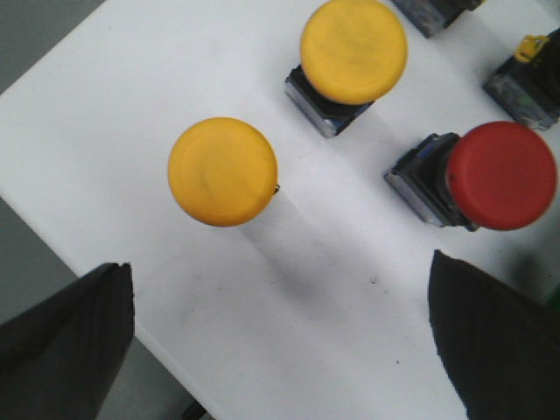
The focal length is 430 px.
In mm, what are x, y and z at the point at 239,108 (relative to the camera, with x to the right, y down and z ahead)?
(-21, -42, 219)

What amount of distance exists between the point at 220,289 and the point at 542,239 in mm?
167

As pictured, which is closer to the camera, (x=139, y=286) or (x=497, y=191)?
(x=497, y=191)

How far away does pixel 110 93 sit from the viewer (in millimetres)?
216

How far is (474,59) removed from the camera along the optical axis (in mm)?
224

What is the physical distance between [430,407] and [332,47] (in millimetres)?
182

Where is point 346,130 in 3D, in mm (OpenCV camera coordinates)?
(34, -31, 221)

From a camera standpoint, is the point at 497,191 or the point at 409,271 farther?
the point at 409,271

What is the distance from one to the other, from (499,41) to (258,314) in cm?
18.7

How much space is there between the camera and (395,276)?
0.22m

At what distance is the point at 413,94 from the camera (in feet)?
0.73

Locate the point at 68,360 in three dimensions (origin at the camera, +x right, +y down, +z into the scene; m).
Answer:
(-0.036, 0.029, 0.074)

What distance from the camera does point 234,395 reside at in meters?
0.21

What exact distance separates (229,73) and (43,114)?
0.09m

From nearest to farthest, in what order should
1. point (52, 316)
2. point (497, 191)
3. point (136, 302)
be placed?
point (52, 316) < point (497, 191) < point (136, 302)

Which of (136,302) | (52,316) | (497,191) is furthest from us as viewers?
(136,302)

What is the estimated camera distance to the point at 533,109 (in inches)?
8.08

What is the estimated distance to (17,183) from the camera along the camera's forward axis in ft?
0.70

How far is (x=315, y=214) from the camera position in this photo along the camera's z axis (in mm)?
219

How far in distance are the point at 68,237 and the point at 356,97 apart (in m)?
0.16

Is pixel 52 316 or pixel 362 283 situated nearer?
pixel 52 316

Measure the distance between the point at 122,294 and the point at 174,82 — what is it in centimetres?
14.5

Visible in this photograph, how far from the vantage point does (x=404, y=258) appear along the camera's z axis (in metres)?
0.22
